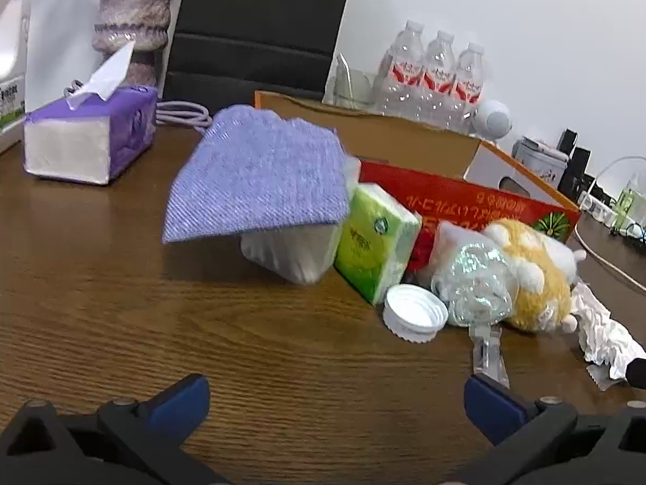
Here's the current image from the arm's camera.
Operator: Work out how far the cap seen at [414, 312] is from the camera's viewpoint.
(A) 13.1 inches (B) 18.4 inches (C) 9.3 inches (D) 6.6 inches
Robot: C
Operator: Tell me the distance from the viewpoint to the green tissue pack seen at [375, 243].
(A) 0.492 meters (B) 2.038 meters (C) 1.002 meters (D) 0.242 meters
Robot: D
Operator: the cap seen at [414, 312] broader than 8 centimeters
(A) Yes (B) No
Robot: B
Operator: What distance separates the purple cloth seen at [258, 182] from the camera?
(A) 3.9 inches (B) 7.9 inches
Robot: B
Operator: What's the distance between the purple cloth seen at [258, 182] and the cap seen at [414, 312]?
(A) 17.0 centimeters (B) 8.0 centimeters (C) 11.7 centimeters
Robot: C
